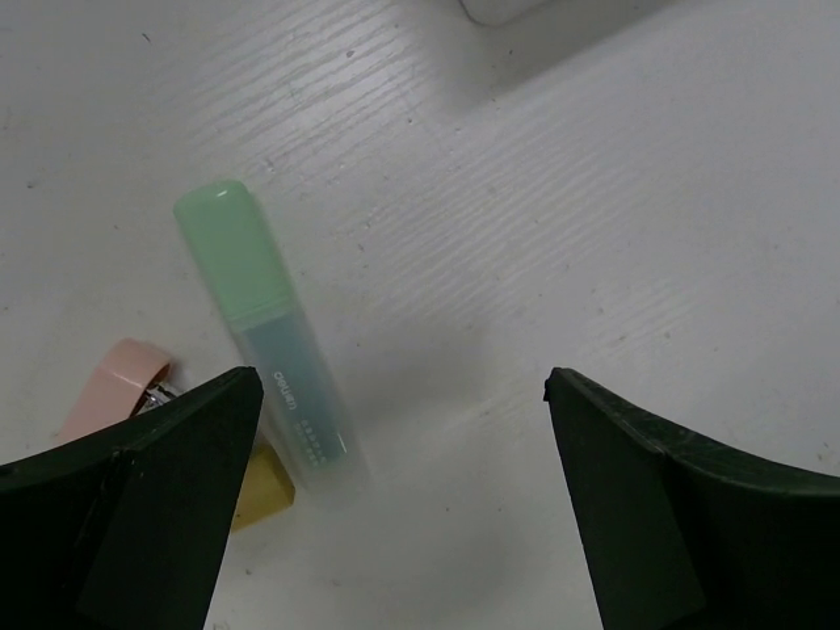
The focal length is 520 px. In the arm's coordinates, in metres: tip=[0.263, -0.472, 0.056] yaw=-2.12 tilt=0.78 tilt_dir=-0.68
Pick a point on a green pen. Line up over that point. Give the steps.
Green pen: pixel (226, 232)
Where the gripper would land: (394, 355)
Gap right in the image ≈ -0.056 m
Gap up in the image ≈ 0.043 m
Image right, in the arm's axes = (cos(yaw), sin(yaw)) = (cos(-2.12), sin(-2.12)) = (-0.522, -0.853)
Image up, in the arm's axes = (-sin(yaw), cos(yaw)) = (0.853, -0.522)
Move = gap right × image right + gap up × image up = -0.056 × (-0.522, -0.853) + 0.043 × (0.853, -0.522) = (0.066, 0.025) m
Goal = tip + move = (0.263, -0.472) + (0.066, 0.025) = (0.329, -0.447) m
Distance to move = √(0.066² + 0.025²) = 0.071 m
Lined up to begin with (within 0.02 m)? 0.071 ≥ 0.02, so no
